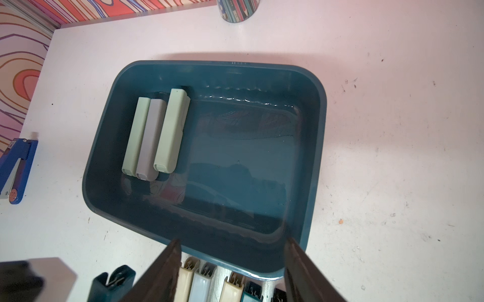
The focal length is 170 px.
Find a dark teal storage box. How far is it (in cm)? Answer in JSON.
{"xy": [234, 200], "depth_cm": 27.7}
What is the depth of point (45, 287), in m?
0.108
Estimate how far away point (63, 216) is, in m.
0.364
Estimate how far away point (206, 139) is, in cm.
30.9
